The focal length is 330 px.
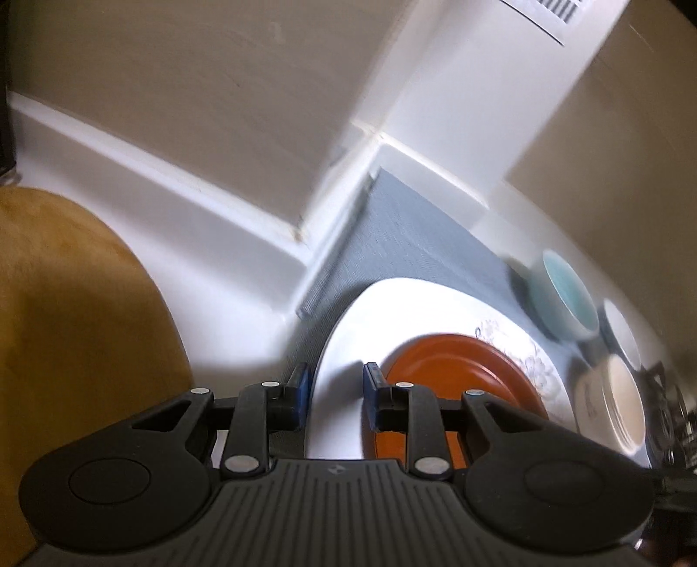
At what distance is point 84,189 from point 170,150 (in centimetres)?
8.6

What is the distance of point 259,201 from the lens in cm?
16.1

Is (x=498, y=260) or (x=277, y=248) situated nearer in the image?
(x=277, y=248)

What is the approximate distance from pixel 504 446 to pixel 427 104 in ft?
1.059

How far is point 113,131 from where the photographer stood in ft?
0.502

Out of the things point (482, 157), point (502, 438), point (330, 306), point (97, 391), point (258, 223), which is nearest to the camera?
point (502, 438)

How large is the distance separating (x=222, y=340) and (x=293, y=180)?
9.4 centimetres

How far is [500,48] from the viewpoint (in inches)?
8.67

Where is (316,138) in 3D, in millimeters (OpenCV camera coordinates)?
(-11, -67, 130)

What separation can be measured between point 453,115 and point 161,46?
0.905ft

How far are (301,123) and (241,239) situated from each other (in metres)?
0.069

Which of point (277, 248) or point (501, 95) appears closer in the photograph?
point (277, 248)

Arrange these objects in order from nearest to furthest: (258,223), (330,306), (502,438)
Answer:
(502,438) < (258,223) < (330,306)

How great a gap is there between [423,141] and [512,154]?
0.099 meters

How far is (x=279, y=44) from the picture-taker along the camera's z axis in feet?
0.337

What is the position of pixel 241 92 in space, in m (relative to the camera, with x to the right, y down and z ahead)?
(-0.045, -0.091, 0.122)

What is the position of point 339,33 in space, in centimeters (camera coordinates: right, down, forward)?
(-0.1, -9.9, 9.4)

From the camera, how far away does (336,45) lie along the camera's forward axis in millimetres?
98

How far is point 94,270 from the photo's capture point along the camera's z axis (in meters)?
0.142

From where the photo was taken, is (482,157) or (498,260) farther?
(498,260)

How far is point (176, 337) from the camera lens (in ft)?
0.488

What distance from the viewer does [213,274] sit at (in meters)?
0.186

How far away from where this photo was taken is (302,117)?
12.4 centimetres
